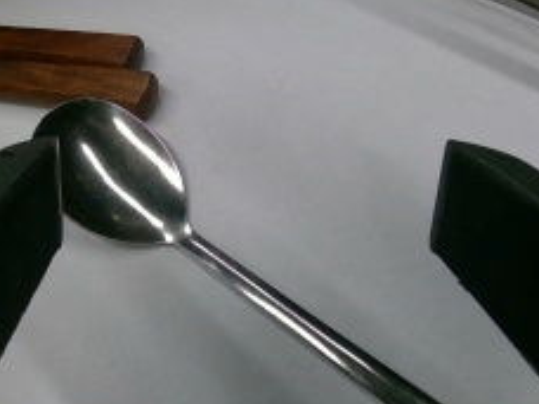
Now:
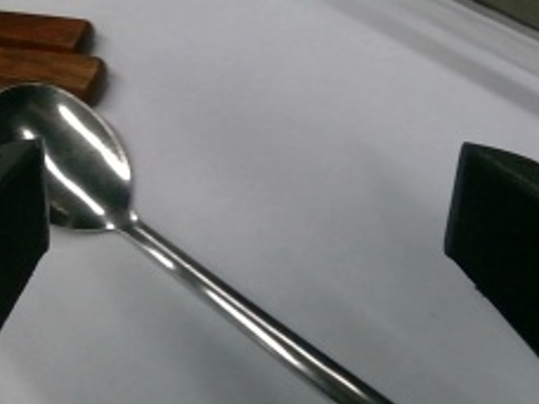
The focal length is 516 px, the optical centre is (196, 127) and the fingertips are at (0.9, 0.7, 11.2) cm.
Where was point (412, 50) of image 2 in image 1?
[466, 58]
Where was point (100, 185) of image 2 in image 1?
[155, 198]
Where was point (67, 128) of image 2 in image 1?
[121, 142]
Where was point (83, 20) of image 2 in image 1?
[134, 36]
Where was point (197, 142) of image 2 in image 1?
[250, 154]
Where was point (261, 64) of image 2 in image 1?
[311, 76]
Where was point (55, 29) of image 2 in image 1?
[106, 45]
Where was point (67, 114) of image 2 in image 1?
[121, 128]
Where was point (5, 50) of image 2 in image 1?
[58, 67]
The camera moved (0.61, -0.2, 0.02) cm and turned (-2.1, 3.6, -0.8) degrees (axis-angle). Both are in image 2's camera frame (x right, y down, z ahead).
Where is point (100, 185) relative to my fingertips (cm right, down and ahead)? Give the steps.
In image 1: (155, 198)
Lens distortion: small
With the camera's turn undone = (155, 198) rotated by (2.1, -3.6, 0.8) degrees = (122, 178)
Shift in x = 122 - 100 = 22 px
Pixels from centre = 122 - 196 = -74 px
Depth = (focal length · move right - pixels from centre · move ahead) / shift = (516 · 0.61 - (-74) · 0.02) / 22 = (314.76 - (-1.48)) / 22 = 316.24 / 22 = 14.4 cm
Right of the camera = (x - centre x) · depth / focal length = (100 - 196) · 14.4 / 516 = -2.7 cm
Down from the camera = (y - centre y) · depth / focal length = (185 - 127) · 14.4 / 516 = 1.6 cm
From the fingertips = (right, down, depth) - fingertips = (-2.7, 1.6, 14.4) - (0.9, 0.7, 11.2) = (-3.6, 0.9, 3.2) cm
Between the fingers? no
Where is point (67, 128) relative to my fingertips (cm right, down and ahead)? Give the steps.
In image 1: (121, 142)
Lens distortion: small
With the camera's turn undone = (121, 142) rotated by (2.1, -3.6, 0.8) degrees = (88, 122)
Shift in x = 88 - 67 = 21 px
Pixels from centre = 88 - 196 = -108 px
Depth = (focal length · move right - pixels from centre · move ahead) / shift = (516 · 0.61 - (-108) · 0.02) / 21 = (314.76 - (-2.16)) / 21 = 316.92 / 21 = 15.1 cm
Right of the camera = (x - centre x) · depth / focal length = (67 - 196) · 15.1 / 516 = -3.8 cm
Down from the camera = (y - centre y) · depth / focal length = (128 - 127) · 15.1 / 516 = 0.0 cm
From the fingertips = (right, down, depth) - fingertips = (-3.8, 0.0, 15.1) - (0.9, 0.7, 11.2) = (-4.7, -0.7, 3.9) cm
Between the fingers? no
